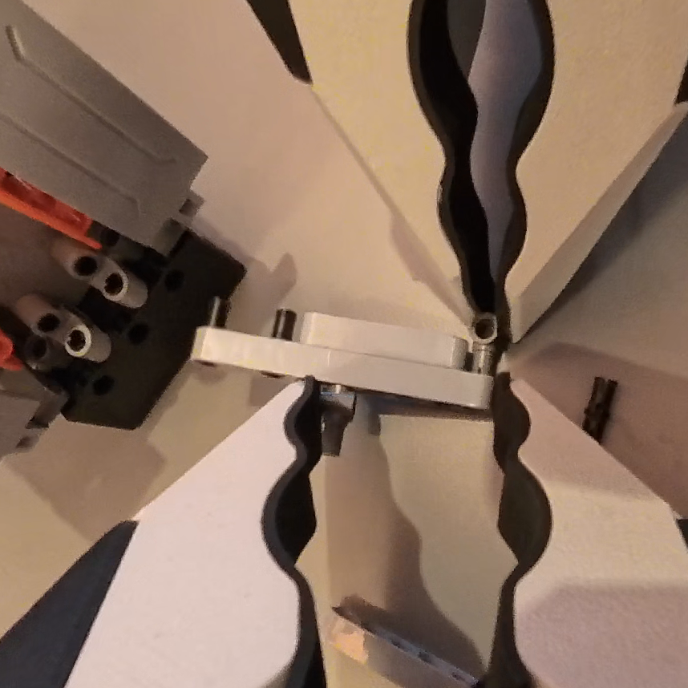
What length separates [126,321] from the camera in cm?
16.8

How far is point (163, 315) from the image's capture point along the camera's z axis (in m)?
0.17

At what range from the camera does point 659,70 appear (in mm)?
94

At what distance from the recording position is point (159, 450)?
185 mm

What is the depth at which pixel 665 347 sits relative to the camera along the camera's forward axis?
0.456 feet

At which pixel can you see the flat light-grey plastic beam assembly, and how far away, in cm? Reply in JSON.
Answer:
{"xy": [350, 359], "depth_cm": 14.8}

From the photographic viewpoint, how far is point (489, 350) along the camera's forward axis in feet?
0.49

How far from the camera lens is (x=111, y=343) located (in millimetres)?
166
